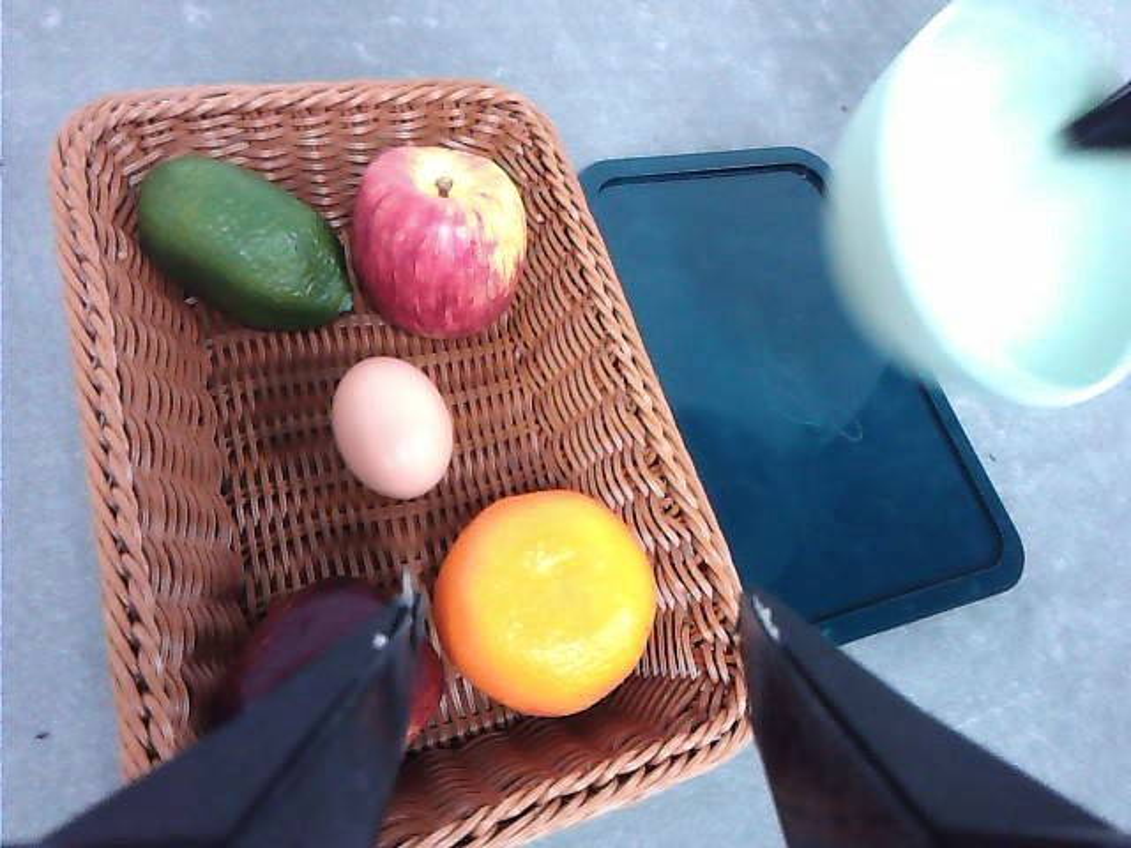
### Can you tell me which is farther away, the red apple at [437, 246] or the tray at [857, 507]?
tray

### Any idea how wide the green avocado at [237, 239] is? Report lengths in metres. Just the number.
0.052

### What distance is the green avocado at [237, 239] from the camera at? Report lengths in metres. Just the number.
0.298

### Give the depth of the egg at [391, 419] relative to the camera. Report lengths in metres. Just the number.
0.295

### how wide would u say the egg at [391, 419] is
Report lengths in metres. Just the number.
0.043

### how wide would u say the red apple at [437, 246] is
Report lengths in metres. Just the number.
0.067

